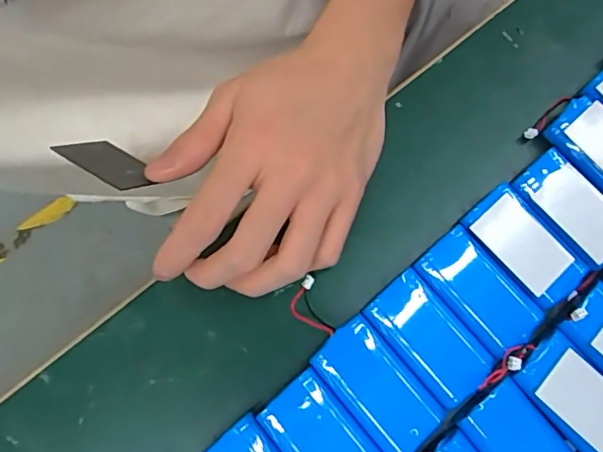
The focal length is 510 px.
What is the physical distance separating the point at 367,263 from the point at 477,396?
0.089 m

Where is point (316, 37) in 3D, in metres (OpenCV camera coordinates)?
(0.009, -0.107, 0.284)

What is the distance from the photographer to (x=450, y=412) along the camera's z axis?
260 mm

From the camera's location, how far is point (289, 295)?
0.951 ft

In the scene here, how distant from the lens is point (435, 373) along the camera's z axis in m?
0.264

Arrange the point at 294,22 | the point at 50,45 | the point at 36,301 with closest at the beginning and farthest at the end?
the point at 50,45 < the point at 294,22 < the point at 36,301

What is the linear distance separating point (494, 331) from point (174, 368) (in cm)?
17.0

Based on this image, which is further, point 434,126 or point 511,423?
point 434,126

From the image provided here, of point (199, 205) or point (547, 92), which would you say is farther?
point (547, 92)

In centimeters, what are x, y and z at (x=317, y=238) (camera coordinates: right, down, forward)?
(0.9, 0.6, 26.3)

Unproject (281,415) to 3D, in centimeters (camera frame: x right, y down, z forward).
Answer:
(-0.8, 9.4, 26.5)

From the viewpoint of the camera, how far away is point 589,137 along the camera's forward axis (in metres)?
0.298

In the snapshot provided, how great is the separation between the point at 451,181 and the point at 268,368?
0.491ft

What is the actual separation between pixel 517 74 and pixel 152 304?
0.857 ft

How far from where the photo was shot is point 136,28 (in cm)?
26.6

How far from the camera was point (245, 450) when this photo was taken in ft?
0.867

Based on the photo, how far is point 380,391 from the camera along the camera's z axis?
26.5 centimetres

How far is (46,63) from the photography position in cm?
28.0

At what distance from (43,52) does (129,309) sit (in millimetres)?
143

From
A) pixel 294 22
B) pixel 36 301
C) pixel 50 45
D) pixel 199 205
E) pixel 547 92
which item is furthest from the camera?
pixel 36 301

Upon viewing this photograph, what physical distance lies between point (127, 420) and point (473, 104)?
0.268m

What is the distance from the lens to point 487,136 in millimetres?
308

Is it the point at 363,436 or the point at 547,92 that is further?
the point at 547,92
